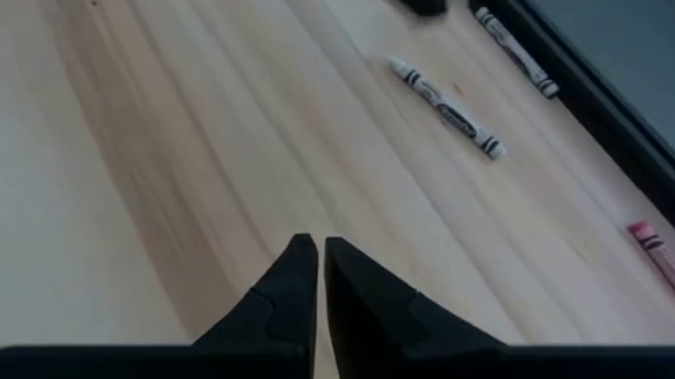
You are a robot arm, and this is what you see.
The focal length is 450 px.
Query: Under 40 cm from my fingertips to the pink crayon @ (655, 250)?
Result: yes
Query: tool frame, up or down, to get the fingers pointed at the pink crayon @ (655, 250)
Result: down
